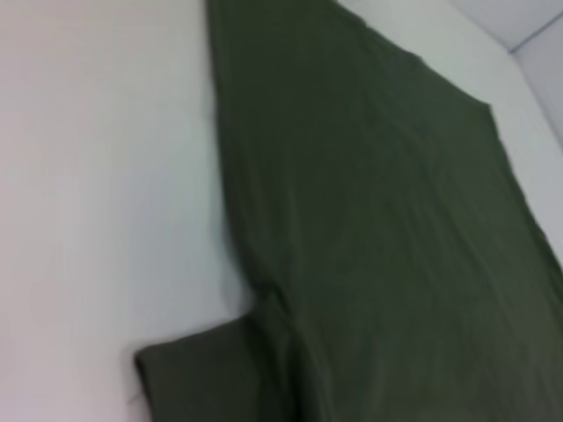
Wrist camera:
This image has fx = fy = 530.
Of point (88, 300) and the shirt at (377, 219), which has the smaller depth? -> Point (88, 300).
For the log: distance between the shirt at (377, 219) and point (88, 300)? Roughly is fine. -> 27 cm.
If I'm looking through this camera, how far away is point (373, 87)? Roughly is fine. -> 59 cm.
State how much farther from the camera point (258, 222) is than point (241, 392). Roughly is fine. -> 8 cm.
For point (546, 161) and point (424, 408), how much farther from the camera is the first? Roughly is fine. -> 54 cm.
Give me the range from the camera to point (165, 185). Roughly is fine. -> 32 cm.
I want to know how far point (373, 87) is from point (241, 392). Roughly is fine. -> 41 cm.
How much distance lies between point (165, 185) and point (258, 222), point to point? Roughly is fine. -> 7 cm.
